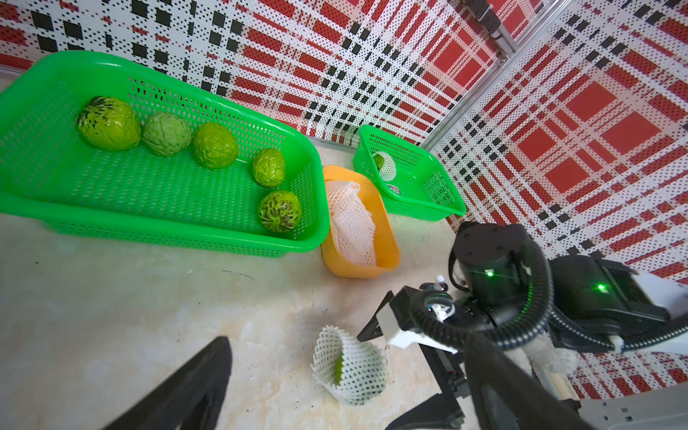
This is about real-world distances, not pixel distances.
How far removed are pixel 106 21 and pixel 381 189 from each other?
0.562m

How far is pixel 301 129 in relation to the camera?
0.713 m

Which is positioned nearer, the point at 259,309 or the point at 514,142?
the point at 259,309

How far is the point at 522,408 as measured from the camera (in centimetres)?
6.5

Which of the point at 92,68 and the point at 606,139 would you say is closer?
the point at 92,68

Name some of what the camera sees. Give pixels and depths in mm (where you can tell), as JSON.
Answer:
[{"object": "foam net", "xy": [350, 368]}, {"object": "orange tub", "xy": [387, 260], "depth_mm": 513}]

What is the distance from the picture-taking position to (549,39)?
689 millimetres

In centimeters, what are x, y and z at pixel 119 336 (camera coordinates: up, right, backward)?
(-12.8, -25.0, -26.5)

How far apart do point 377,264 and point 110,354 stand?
418mm

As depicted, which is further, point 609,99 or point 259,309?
point 609,99

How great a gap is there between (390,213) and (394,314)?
0.479 meters

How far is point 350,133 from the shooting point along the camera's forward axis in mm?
801

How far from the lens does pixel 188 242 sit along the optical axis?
328 mm

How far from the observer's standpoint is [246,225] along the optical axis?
1.378 feet

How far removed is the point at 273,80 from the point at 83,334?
0.529m

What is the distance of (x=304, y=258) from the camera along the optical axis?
45.1 cm

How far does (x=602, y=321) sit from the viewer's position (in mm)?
215

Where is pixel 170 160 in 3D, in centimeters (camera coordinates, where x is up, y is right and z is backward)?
(8.2, -29.9, -40.7)
